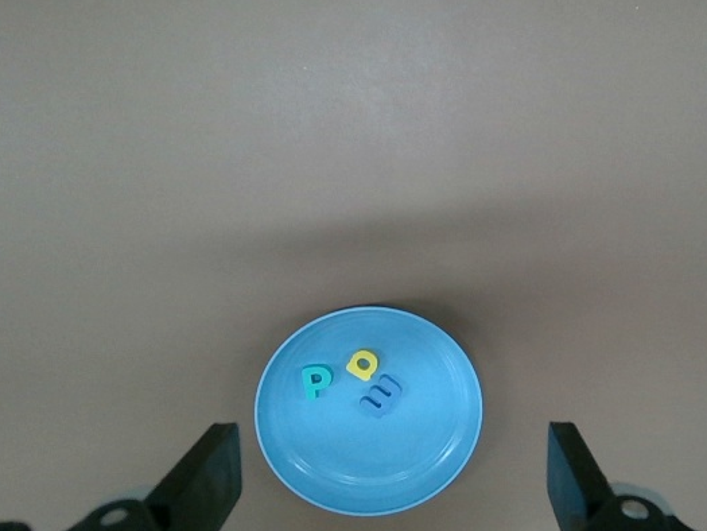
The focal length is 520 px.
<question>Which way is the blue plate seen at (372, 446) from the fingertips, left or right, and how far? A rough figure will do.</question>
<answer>4 centimetres left or so.</answer>
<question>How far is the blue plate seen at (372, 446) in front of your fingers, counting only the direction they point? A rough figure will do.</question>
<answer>That'd be 30 centimetres.</answer>
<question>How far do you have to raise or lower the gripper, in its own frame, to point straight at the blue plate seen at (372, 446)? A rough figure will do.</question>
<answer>Go 16 centimetres down.</answer>
